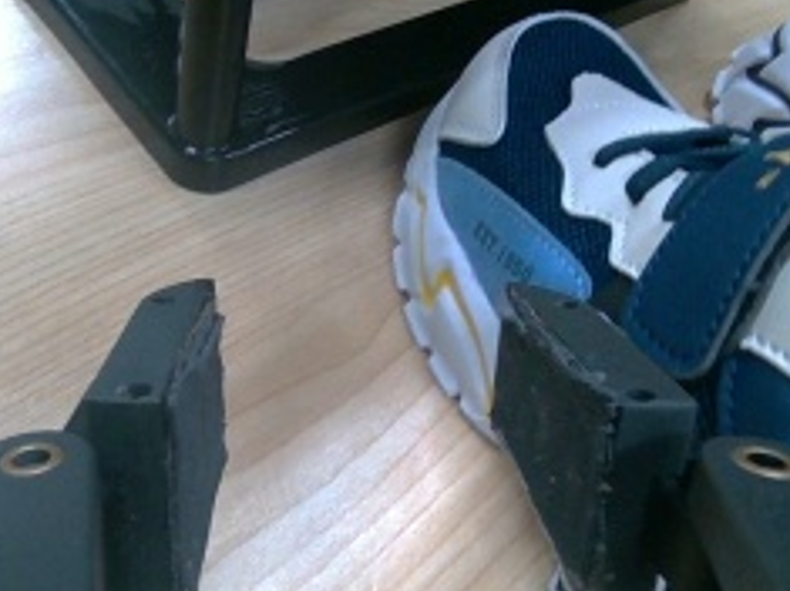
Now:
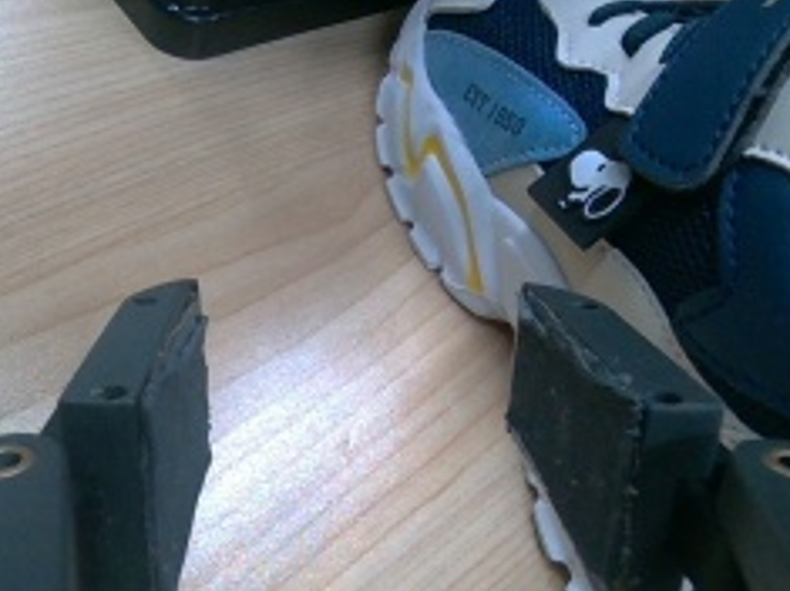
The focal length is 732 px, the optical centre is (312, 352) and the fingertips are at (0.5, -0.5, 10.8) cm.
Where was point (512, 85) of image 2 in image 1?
[520, 230]
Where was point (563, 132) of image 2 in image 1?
[568, 286]
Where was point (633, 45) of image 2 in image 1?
[638, 192]
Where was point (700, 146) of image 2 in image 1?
[697, 336]
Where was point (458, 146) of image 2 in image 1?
[470, 282]
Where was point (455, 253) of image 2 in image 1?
[472, 385]
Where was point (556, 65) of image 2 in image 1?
[562, 211]
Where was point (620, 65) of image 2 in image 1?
[624, 214]
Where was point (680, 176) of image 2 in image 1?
[678, 364]
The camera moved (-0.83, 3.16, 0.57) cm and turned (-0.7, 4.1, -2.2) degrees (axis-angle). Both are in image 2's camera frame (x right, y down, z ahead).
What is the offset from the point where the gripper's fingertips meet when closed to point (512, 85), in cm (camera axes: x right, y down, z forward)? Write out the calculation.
Match in image 1: (520, 230)
Lens distortion: small
Without the rotation = (520, 230) rotated by (0.7, -4.1, 2.2) degrees = (469, 230)
Shift in y = 230 − 85 = 145 px
Pixels from centre = 230 − 352 = -122 px
Depth = (focal length × move down − pixels from centre × move ahead) ÷ shift = (732 × 3.16 − (-122) × 0.57) ÷ 145 = (2313.12 − (-69.54)) ÷ 145 = 2382.66 ÷ 145 = 16.4 cm
Right of the camera = (x − centre x) × depth ÷ focal length = (512 − 312) × 16.4 ÷ 732 = 4.5 cm
Down from the camera = (y − centre y) × depth ÷ focal length = (85 − 352) × 16.4 ÷ 732 = -6.0 cm
Offset = (right, down, depth) − fingertips = (4.5, -6.0, 16.4) − (0.5, -0.5, 10.8) = (4.0, -5.5, 5.6) cm
Between the fingers? no
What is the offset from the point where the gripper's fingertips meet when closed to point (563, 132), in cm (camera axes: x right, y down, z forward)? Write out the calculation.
Match in image 1: (568, 286)
Lens distortion: small
Without the rotation = (568, 286) rotated by (0.7, -4.1, 2.2) degrees = (513, 287)
Shift in y = 287 − 132 = 155 px
Pixels from centre = 287 − 352 = -65 px
Depth = (focal length × move down − pixels from centre × move ahead) ÷ shift = (732 × 3.16 − (-65) × 0.57) ÷ 155 = (2313.12 − (-37.05)) ÷ 155 = 2350.17 ÷ 155 = 15.2 cm
Right of the camera = (x − centre x) × depth ÷ focal length = (563 − 312) × 15.2 ÷ 732 = 5.2 cm
Down from the camera = (y − centre y) × depth ÷ focal length = (132 − 352) × 15.2 ÷ 732 = -4.6 cm
Offset = (right, down, depth) − fingertips = (5.2, -4.6, 15.2) − (0.5, -0.5, 10.8) = (4.7, -4.1, 4.4) cm
Between the fingers? no
